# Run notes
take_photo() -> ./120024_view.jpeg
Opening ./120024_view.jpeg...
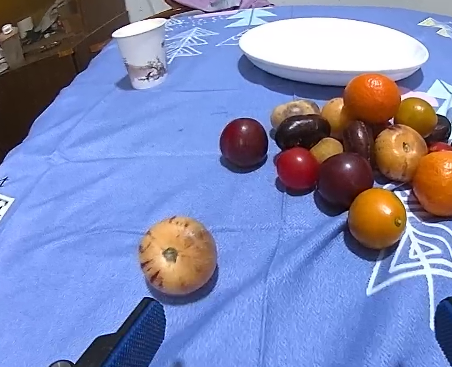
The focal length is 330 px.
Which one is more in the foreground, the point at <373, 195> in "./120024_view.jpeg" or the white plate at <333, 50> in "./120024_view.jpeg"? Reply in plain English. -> The point at <373, 195> in "./120024_view.jpeg" is closer to the camera.
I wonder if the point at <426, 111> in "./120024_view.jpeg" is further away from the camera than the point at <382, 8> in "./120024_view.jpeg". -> nope
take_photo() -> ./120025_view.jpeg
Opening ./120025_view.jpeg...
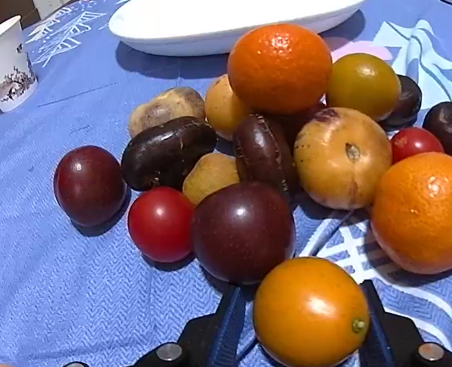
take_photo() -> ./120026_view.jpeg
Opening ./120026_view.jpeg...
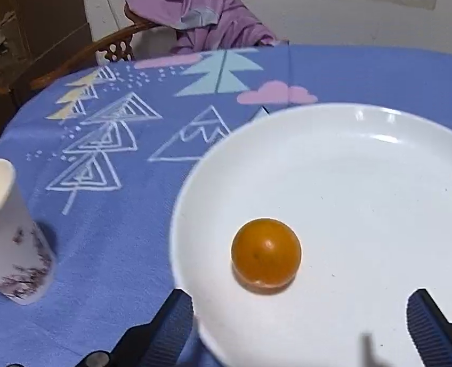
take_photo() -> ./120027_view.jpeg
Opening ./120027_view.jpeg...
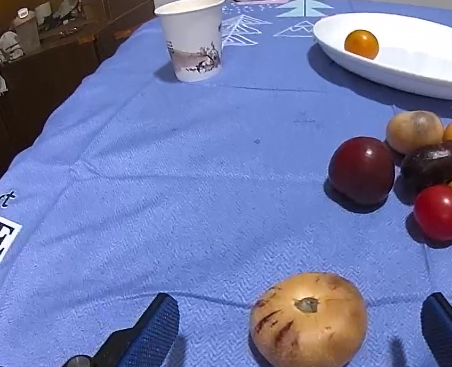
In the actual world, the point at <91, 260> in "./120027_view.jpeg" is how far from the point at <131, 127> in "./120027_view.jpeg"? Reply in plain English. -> Looks like 0.135 m.
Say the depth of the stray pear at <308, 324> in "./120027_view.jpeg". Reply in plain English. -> Roughly 0.103 m from the viewpoint.
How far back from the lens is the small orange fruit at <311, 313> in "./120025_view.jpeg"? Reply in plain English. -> It's about 0.085 m away.
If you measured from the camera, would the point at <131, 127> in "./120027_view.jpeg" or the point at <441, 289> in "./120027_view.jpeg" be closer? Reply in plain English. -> Looks like the point at <441, 289> in "./120027_view.jpeg".
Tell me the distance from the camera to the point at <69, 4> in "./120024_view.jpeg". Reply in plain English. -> Estimated at 1.082 m.
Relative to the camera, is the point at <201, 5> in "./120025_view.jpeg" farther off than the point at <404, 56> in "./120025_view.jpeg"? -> yep
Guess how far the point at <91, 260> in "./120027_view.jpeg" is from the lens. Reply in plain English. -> Estimated at 0.184 m.
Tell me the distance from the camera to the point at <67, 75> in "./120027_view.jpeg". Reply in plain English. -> That's 1.017 m.
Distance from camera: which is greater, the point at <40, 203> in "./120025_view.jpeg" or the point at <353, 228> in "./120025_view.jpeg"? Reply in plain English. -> Probably the point at <40, 203> in "./120025_view.jpeg".
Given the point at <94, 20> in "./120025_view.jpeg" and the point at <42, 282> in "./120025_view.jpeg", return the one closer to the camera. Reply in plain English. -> The closer one is the point at <42, 282> in "./120025_view.jpeg".
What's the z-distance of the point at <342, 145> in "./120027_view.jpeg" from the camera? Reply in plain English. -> The camera is 0.181 m from the point at <342, 145> in "./120027_view.jpeg".
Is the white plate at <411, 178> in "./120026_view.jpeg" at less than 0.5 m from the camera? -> yep
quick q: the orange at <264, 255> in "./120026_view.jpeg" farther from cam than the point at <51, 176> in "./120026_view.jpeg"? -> nope
